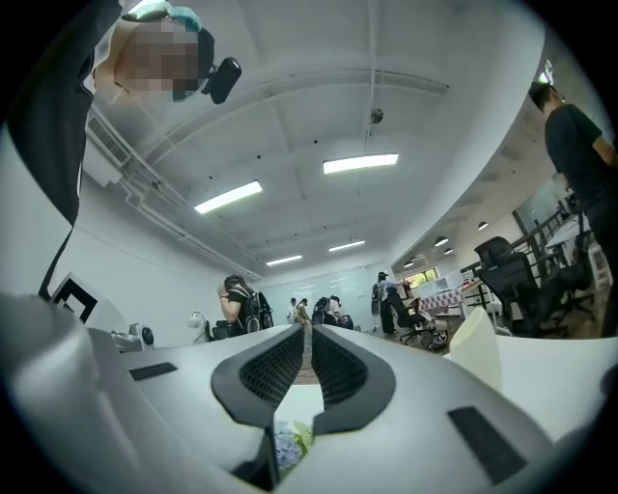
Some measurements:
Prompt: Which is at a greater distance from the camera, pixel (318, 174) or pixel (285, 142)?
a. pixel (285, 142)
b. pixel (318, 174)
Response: b. pixel (318, 174)

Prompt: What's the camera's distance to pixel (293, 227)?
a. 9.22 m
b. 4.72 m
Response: b. 4.72 m

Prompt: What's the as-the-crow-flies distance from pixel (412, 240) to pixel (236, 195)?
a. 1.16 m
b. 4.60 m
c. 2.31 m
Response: b. 4.60 m

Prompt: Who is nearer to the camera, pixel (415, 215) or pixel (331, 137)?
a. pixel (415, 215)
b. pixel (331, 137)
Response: b. pixel (331, 137)

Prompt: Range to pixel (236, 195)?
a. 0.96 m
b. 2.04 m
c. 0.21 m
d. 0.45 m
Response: b. 2.04 m

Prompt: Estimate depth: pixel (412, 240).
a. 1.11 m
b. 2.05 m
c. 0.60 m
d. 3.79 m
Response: d. 3.79 m

